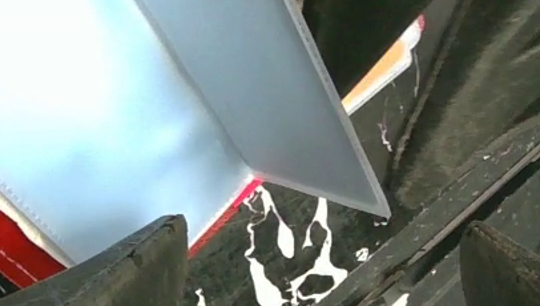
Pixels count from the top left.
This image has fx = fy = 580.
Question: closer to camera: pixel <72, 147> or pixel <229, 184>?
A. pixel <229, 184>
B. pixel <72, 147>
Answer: B

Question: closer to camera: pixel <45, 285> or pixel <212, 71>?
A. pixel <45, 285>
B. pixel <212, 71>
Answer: A

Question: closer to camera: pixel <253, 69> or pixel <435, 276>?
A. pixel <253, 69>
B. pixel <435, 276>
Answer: A

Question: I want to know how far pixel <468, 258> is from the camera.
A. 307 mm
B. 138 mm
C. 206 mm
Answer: B

